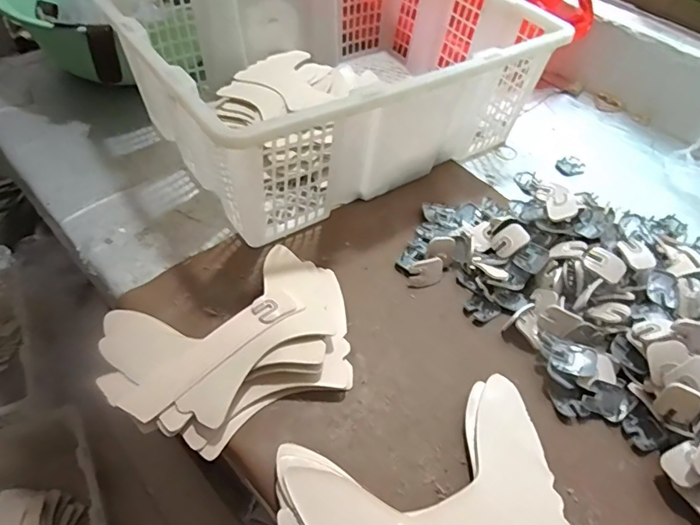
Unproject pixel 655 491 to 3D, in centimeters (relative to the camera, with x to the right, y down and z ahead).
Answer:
(26.3, 19.8, 41.0)

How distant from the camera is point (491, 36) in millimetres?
699

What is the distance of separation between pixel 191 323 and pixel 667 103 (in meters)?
0.781

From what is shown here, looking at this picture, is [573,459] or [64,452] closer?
[573,459]

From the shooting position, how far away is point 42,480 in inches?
38.75

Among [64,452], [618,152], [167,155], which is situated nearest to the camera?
[167,155]

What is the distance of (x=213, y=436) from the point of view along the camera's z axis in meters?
0.408

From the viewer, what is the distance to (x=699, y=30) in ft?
2.478

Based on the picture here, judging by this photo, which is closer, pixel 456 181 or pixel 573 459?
pixel 573 459

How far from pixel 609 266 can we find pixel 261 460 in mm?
390

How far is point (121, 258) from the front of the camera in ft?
1.743

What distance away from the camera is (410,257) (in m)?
0.558

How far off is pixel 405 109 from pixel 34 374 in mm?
918

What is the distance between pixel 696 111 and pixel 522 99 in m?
0.308

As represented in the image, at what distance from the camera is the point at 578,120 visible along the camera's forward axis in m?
0.795

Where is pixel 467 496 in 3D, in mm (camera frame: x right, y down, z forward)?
(93, 185, 375)

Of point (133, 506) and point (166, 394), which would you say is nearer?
point (166, 394)

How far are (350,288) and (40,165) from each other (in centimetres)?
42.4

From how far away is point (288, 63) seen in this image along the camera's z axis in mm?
712

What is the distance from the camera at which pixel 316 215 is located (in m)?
0.572

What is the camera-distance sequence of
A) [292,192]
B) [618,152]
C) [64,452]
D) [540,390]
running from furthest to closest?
[64,452]
[618,152]
[292,192]
[540,390]

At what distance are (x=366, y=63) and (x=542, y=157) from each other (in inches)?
13.60

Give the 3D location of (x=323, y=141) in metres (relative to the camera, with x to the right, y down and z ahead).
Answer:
(-0.026, -0.118, 0.481)
